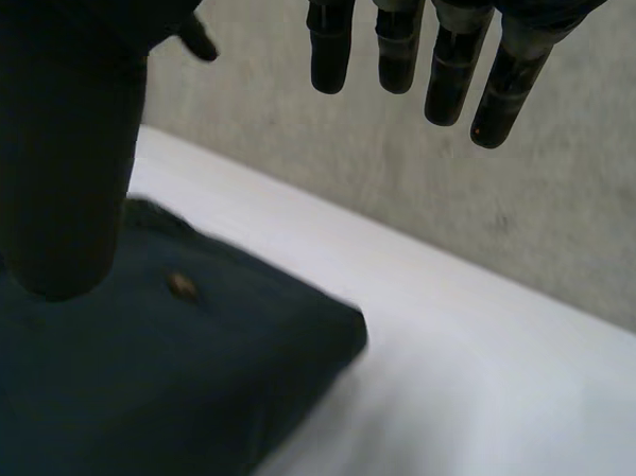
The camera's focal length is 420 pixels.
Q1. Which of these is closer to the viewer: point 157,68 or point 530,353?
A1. Point 530,353.

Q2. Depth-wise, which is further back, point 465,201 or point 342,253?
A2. Point 465,201.

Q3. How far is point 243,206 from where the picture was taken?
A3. About 58.6 cm.

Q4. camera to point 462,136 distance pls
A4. About 58.7 cm.

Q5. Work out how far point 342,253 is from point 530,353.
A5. About 23.1 cm.

